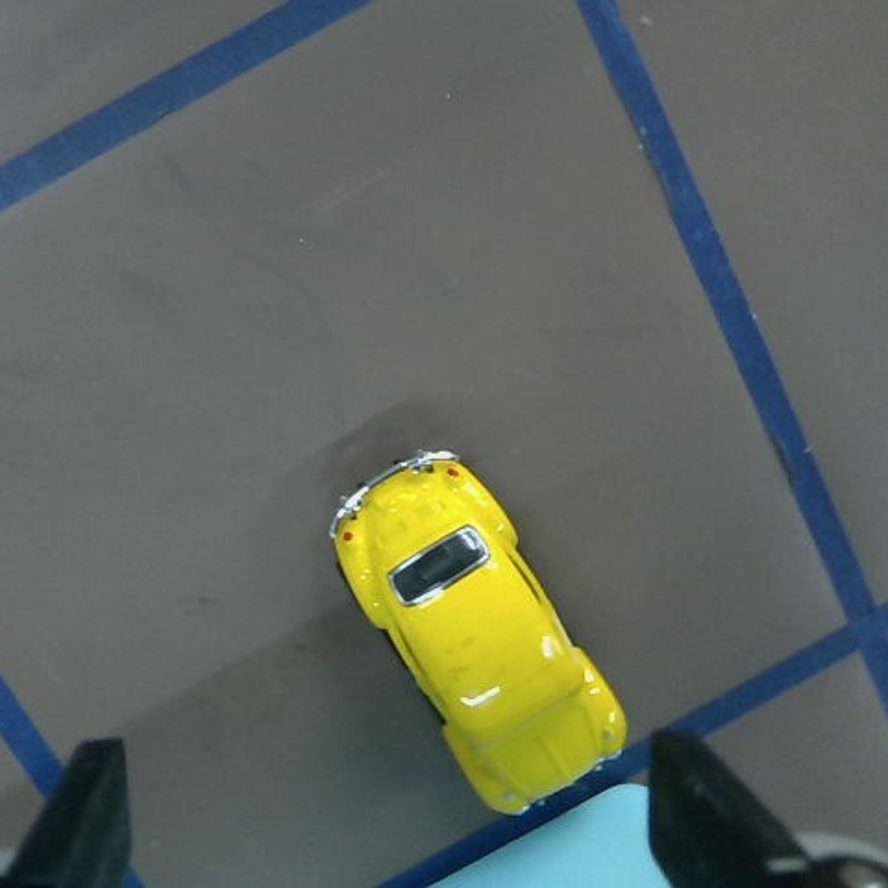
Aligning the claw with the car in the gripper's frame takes 2 cm to the right and 2 cm up.
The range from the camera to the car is 22 cm.
